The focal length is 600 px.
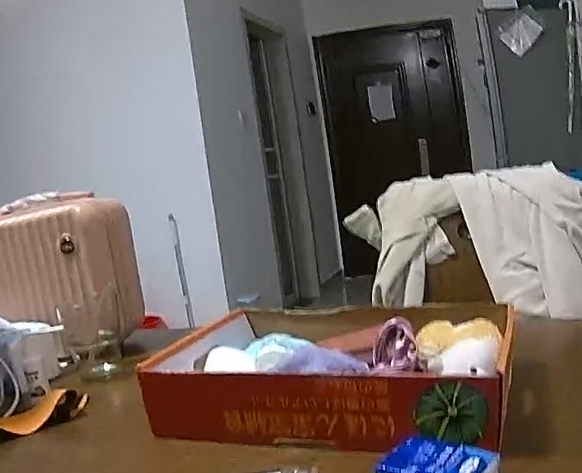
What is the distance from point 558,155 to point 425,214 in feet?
6.65

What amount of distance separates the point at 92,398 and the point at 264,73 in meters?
3.84

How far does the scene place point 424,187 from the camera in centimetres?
139.9

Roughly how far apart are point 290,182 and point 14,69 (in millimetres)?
2126

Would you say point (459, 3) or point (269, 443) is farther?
point (459, 3)

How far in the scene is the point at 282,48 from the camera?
4507 mm

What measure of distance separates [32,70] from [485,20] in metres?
2.60

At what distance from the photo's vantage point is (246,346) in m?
0.72

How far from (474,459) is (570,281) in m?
0.94

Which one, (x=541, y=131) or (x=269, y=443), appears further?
(x=541, y=131)

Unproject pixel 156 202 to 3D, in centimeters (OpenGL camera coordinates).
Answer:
(-72.2, 19.9, -324.2)

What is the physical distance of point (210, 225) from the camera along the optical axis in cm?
317.6

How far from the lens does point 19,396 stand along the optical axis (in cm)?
69.8

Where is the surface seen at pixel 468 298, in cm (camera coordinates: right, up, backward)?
(40.0, -12.9, -132.1)

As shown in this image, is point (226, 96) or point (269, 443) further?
point (226, 96)

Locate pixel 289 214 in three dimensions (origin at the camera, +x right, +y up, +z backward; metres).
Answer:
(-0.008, 0.163, -4.473)

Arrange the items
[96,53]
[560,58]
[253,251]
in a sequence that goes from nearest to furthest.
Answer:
1. [560,58]
2. [96,53]
3. [253,251]

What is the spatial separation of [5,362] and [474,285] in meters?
0.99

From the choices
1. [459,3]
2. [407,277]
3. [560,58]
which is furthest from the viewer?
[459,3]

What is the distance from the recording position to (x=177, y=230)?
3.23m

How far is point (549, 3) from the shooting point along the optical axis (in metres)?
2.93

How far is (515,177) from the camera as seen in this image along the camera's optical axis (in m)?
1.31

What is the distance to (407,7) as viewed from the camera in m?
4.79
